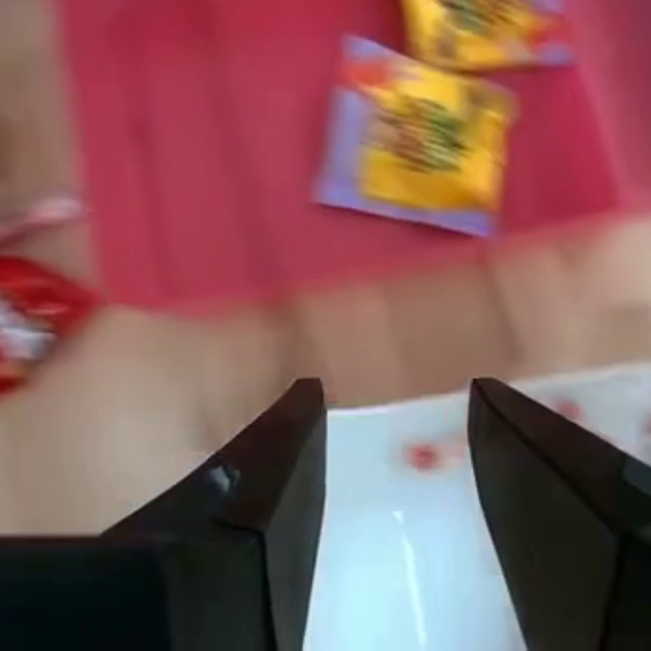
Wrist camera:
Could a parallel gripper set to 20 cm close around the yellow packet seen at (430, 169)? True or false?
true

